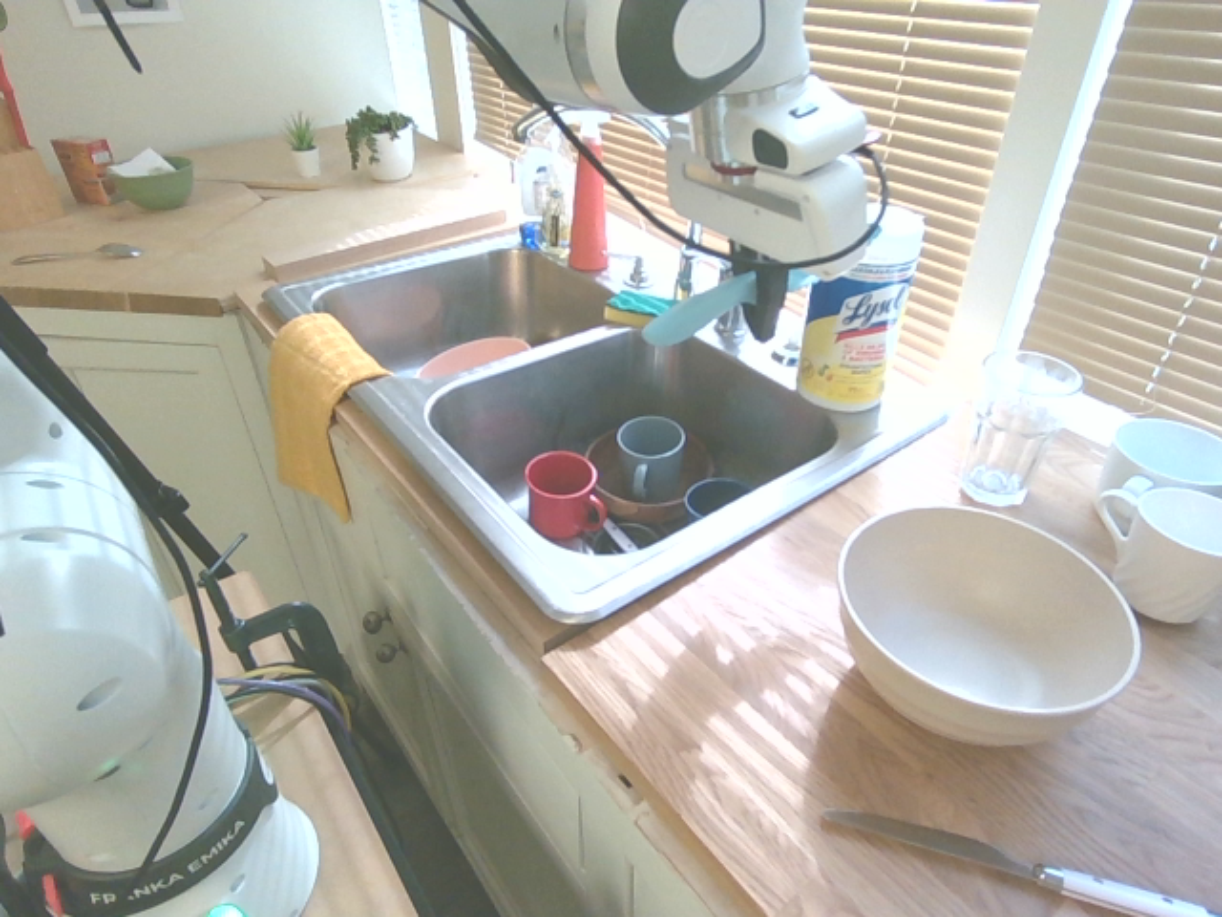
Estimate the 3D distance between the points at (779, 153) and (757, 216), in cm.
7.9
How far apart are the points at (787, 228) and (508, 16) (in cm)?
23.4
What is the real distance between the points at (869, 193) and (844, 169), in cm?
2.6
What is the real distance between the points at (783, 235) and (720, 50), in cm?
15.6
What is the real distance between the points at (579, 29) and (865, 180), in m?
0.211
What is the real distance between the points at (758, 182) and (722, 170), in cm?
2.8
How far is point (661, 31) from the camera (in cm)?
40.6
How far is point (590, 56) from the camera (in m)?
0.435
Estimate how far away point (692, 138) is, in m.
0.591
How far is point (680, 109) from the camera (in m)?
0.444
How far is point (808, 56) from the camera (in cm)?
49.6
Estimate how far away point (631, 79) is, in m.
0.424
